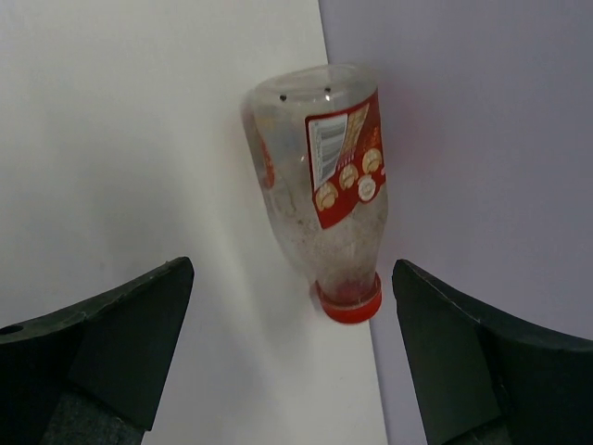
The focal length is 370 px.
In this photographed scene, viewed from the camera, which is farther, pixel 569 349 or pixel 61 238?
pixel 61 238

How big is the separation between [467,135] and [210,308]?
0.488 ft

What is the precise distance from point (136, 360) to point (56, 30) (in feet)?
0.363

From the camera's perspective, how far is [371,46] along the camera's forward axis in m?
0.176

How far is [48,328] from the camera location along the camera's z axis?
3.00 inches

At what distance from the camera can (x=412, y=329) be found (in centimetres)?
12.0

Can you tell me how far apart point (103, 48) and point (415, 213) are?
164mm

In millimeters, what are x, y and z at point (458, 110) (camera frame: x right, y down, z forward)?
(67, -48, 158)

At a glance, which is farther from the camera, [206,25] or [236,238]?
[236,238]

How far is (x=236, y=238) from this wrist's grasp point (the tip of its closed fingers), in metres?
0.049

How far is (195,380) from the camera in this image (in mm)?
193

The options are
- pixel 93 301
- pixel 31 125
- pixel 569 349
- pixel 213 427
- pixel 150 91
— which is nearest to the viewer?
pixel 569 349

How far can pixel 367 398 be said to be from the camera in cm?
31.5

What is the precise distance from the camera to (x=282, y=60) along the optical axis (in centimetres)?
17.7

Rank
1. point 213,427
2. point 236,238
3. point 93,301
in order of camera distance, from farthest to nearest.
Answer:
point 213,427, point 236,238, point 93,301

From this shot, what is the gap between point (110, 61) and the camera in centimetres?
13.2

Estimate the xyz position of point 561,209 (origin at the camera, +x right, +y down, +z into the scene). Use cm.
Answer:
(10.3, -0.4, 14.4)

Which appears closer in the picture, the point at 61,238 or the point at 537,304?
the point at 61,238

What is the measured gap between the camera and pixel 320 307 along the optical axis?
0.793 ft

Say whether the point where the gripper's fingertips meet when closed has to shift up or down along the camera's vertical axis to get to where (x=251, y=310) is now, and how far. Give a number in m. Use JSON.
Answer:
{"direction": "down", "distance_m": 0.032}

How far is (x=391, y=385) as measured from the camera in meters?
0.313

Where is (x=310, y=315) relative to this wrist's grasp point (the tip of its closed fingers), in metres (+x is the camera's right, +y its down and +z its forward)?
(0.010, 0.044, 0.089)

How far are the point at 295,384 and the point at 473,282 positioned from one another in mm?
136

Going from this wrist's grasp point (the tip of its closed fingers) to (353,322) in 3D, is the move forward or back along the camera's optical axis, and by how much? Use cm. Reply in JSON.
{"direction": "forward", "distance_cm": 6.8}

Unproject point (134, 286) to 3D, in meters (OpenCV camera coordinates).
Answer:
(-0.051, 0.020, 0.109)

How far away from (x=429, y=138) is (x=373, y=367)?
212 mm

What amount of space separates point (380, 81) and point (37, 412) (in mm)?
178
